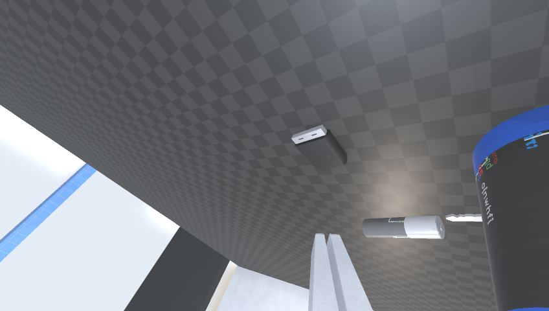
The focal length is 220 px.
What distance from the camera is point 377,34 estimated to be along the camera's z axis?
0.348 feet

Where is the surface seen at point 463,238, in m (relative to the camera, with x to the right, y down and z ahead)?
(0.167, 0.073, 0.198)

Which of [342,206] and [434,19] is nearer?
[434,19]

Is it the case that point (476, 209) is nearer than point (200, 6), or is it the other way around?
point (200, 6)

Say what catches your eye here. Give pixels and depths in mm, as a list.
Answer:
- battery [404,227]: 195 mm
- plug [320,148]: 165 mm

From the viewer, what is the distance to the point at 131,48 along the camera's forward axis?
0.178 meters

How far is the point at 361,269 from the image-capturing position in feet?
1.175

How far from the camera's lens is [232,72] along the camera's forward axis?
15.7 cm

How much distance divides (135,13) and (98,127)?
25.2cm

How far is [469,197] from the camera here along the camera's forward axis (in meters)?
0.160

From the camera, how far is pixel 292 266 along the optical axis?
1.715 ft

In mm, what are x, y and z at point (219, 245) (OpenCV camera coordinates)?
(-167, 271, 678)

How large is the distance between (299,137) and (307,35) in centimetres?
7.1

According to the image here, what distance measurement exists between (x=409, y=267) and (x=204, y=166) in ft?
0.963

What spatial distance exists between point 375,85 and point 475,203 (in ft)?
0.398

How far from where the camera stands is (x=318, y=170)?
0.204 metres

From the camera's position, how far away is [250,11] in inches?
4.75

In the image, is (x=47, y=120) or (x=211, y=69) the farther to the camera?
(x=47, y=120)
